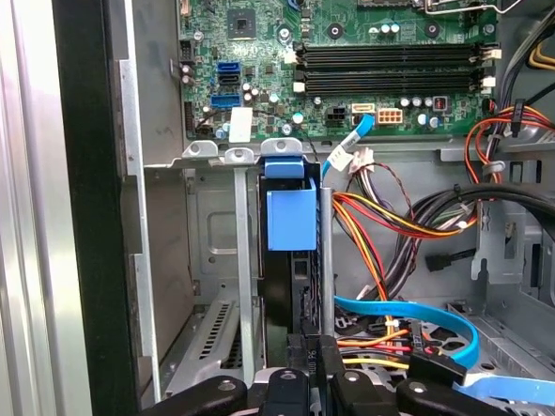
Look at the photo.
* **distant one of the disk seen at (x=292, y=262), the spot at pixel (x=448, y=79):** the spot at pixel (x=448, y=79)
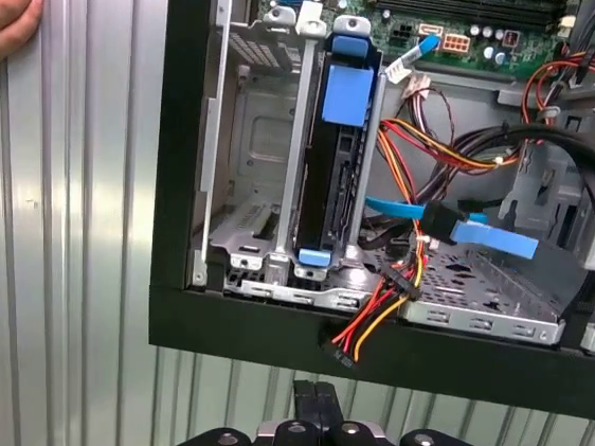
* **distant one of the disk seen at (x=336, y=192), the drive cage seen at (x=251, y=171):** the drive cage
